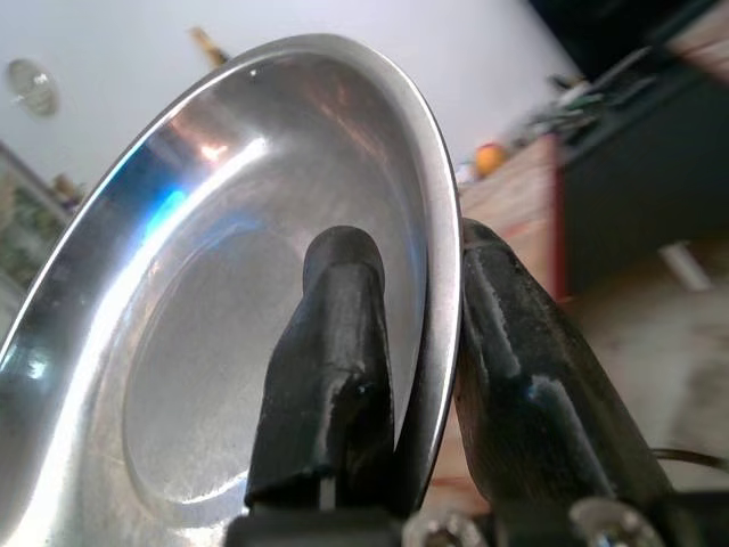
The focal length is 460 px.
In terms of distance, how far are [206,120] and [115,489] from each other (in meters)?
0.13

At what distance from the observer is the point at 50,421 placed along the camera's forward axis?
6.80 inches

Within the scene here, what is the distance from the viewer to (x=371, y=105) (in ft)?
0.38

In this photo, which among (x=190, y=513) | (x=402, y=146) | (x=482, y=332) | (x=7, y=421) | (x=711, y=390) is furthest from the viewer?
(x=711, y=390)

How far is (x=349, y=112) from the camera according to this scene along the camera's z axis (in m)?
0.13

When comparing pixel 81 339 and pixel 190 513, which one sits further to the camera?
pixel 81 339

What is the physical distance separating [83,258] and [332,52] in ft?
0.46

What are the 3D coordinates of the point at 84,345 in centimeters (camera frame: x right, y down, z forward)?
(-11.4, 3.1, 18.7)

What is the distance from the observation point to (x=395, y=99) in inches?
3.91

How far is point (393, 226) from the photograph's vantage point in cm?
11.6

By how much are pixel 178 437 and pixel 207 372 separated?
2.2cm

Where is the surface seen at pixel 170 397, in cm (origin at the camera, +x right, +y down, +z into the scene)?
(-6.6, 4.3, 15.5)

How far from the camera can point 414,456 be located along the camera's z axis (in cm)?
6.5

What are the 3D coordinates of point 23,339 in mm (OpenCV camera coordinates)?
(-134, 27, 179)

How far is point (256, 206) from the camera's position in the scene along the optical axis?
16.6cm

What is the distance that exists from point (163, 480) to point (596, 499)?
12.8cm

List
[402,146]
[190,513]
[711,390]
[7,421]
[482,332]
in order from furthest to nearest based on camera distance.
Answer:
1. [711,390]
2. [7,421]
3. [190,513]
4. [402,146]
5. [482,332]

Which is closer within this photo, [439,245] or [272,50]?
[439,245]

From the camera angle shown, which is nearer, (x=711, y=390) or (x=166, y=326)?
(x=166, y=326)

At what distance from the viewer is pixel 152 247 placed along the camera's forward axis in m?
0.19

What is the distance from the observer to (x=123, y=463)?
0.512 feet

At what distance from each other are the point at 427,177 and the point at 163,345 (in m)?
0.13

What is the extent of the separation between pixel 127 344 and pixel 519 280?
16.6cm
